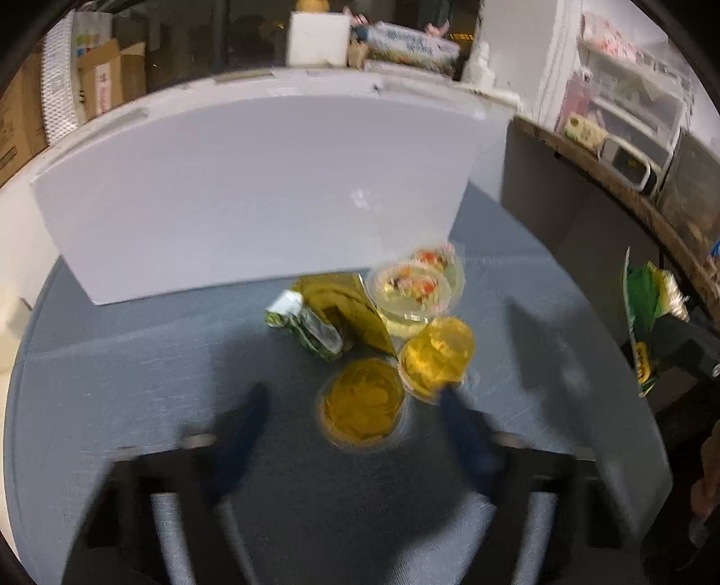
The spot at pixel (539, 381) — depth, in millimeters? 150 mm
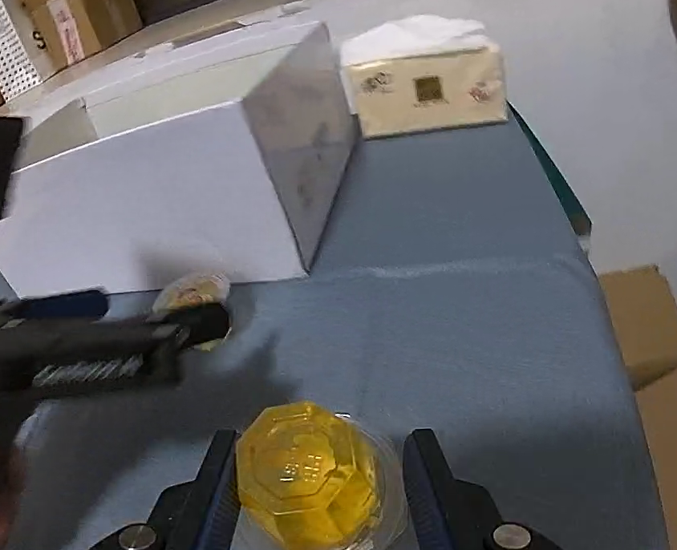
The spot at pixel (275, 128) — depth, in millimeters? 273 mm
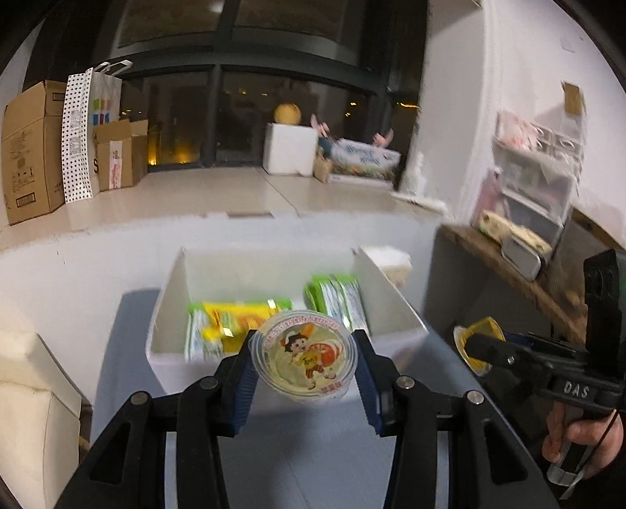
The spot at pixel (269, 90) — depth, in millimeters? 804 mm
